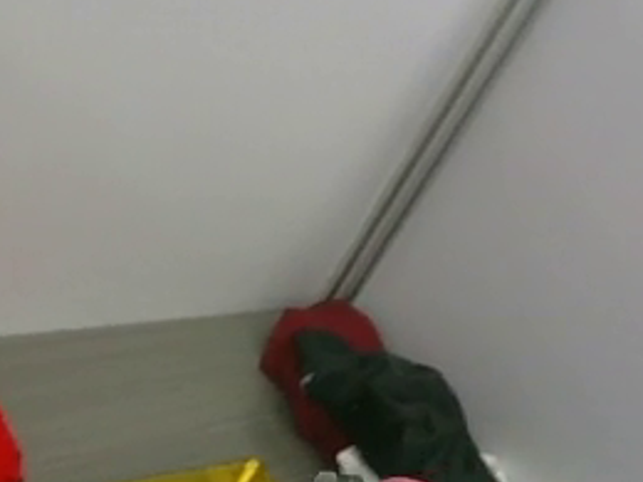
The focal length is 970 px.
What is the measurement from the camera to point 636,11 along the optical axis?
0.881 metres

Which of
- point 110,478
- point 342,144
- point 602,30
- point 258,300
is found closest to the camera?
point 110,478

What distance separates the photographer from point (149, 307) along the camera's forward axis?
3.300ft

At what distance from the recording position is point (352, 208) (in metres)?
1.078

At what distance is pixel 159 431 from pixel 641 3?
0.585 m

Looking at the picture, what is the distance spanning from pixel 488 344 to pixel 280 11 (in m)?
0.398

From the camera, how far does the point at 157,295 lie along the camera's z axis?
1001 millimetres

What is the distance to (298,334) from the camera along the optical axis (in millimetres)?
1030

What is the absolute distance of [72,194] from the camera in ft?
2.769

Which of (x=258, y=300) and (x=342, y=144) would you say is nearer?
(x=342, y=144)

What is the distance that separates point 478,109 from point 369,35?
166 mm

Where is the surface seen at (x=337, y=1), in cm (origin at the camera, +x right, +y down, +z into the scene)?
(1.5, -20.0, 85.7)

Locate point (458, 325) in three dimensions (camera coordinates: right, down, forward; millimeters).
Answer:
(147, 91, 1032)

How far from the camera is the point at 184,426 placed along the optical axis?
926 mm

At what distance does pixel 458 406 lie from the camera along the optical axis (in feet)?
3.090

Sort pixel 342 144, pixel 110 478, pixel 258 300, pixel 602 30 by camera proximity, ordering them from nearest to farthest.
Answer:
pixel 110 478, pixel 602 30, pixel 342 144, pixel 258 300

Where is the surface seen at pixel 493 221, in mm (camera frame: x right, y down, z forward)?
(177, -19, 999)

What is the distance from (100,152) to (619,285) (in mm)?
475

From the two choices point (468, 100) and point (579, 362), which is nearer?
point (579, 362)

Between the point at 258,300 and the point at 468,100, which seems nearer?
the point at 468,100

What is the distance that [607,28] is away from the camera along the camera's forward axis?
2.965 feet

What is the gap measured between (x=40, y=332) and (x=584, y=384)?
1.717ft

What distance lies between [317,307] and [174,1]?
44.2cm
